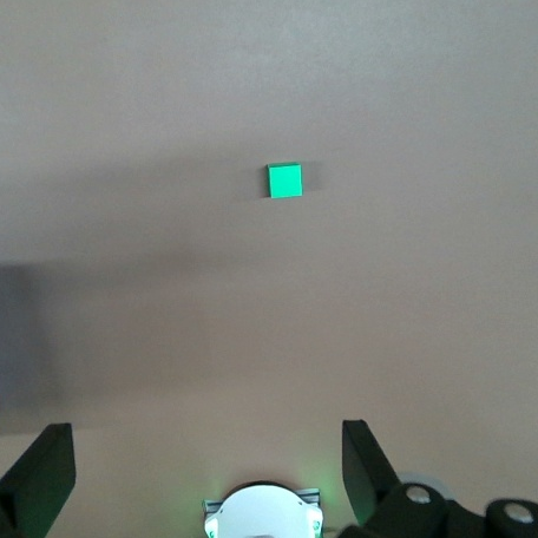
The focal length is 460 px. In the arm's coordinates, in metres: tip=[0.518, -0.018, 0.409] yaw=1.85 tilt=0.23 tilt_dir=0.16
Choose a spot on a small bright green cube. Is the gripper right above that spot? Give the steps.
Small bright green cube: at (284, 176)
Where the gripper would land: (235, 198)
Gap right in the picture ≈ 0.056 m
Gap up in the picture ≈ 0.031 m
Picture right, in the arm's axes = (cos(yaw), sin(yaw)) = (cos(1.85), sin(1.85)) = (-0.276, 0.961)
Picture up, in the arm's axes = (-sin(yaw), cos(yaw)) = (-0.961, -0.276)
Move = gap right * picture right + gap up * picture up = 0.056 * (-0.276, 0.961) + 0.031 * (-0.961, -0.276) = (-0.045, 0.045) m
Target = tip + move = (0.518, -0.018) + (-0.045, 0.045) = (0.473, 0.027) m
Length of the move = sqrt((-0.045)^2 + 0.045^2) = 0.064 m
Lined up (within 0.02 m)? 0.064 >= 0.02, so no
